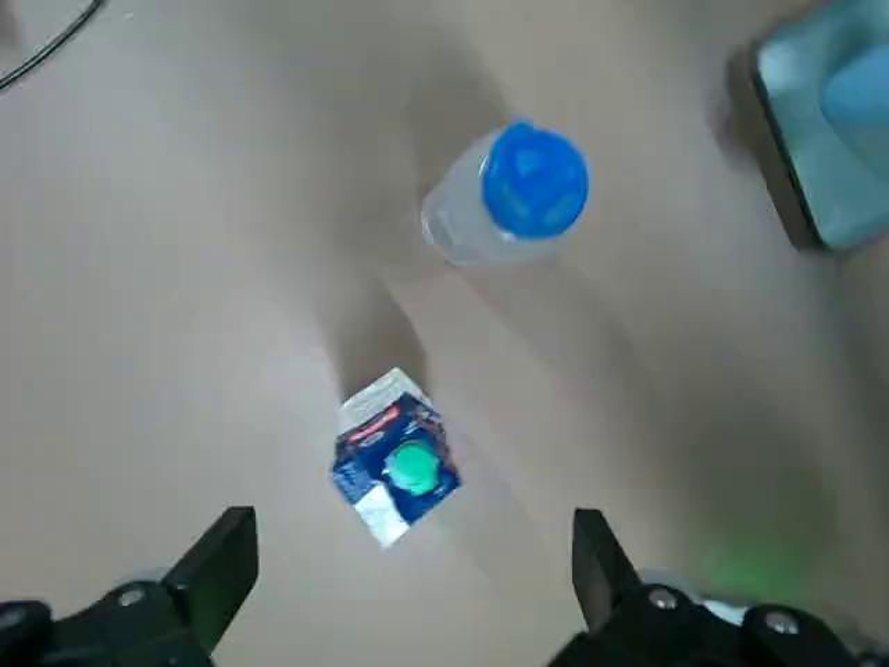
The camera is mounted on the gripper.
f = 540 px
How big is the gap between the gripper tips and the milk at pixel <396, 459>? Round it. Reply in plain English.
Answer:
approx 22 centimeters
